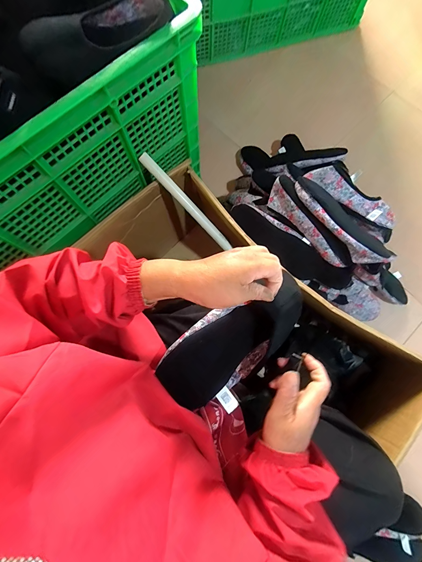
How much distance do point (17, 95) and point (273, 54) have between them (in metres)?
1.079

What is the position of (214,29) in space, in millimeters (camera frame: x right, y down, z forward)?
(13, -879, 962)

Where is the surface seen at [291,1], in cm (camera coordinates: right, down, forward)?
(28.2, -98.0, 96.5)

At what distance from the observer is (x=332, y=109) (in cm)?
103.3

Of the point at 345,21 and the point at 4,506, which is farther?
the point at 345,21

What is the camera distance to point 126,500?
0.242m

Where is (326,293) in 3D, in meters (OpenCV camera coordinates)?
(0.293, 0.031, 0.700)

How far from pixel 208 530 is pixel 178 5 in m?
0.726

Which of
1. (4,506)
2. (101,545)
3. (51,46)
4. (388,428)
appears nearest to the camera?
(4,506)

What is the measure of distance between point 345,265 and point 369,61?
989 millimetres

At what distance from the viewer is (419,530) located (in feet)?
2.171

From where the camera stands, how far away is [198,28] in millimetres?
477

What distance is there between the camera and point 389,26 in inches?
45.43

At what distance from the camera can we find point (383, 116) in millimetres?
1006

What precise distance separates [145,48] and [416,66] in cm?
123.9

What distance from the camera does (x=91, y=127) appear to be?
478mm

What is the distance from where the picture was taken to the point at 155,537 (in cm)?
24.6

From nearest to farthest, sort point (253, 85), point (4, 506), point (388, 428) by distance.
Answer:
point (4, 506), point (388, 428), point (253, 85)

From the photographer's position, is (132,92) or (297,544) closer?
(297,544)

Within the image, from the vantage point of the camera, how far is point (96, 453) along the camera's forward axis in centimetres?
24.4

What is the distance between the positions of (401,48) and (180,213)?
3.884ft

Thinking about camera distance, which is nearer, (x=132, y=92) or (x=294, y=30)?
(x=132, y=92)

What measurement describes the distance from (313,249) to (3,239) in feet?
2.140
